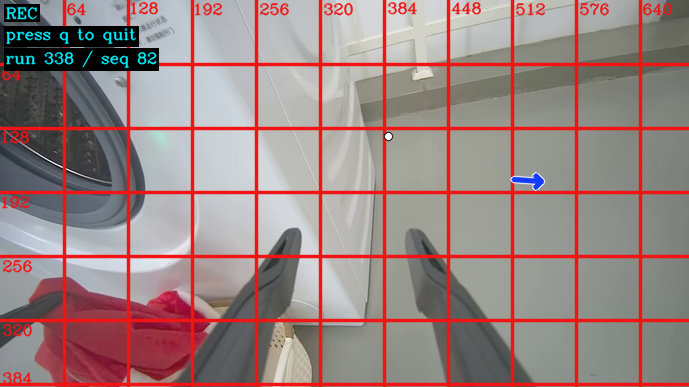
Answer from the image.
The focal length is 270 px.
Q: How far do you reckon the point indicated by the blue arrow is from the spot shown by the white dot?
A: Best guess: 19.1 inches.
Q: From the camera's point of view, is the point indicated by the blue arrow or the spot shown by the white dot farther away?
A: The spot shown by the white dot is the farther one.
